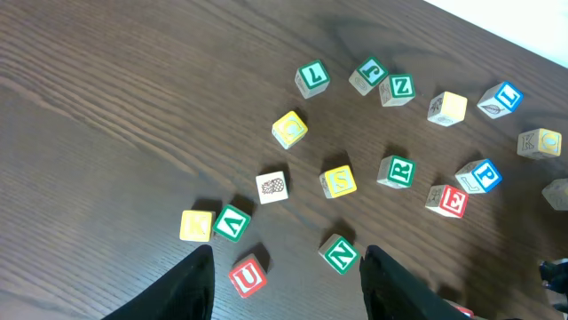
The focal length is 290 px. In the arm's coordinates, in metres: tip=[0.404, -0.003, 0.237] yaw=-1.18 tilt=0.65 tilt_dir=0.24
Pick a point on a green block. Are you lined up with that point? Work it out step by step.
Green block: at (233, 220)
Going straight down, the gripper lands at: (260, 227)
Offset right in the picture ≈ -0.029 m
Offset up in the picture ≈ 0.008 m
Picture right, in the arm's axes = (cos(yaw), sin(yaw)) = (cos(-1.18), sin(-1.18)) = (0.381, -0.925)
Picture up, in the arm's axes = (-sin(yaw), cos(yaw)) = (0.925, 0.381)
Move = offset right · picture right + offset up · picture up = -0.029 · (0.381, -0.925) + 0.008 · (0.925, 0.381) = (-0.004, 0.030) m
Target = tip + move = (0.404, -0.003) + (-0.004, 0.030) = (0.400, 0.027) m
Distance to move = √((-0.004)² + 0.030²) = 0.030 m
Lined up (within 0.02 m)? 0.030 ≥ 0.02, so no
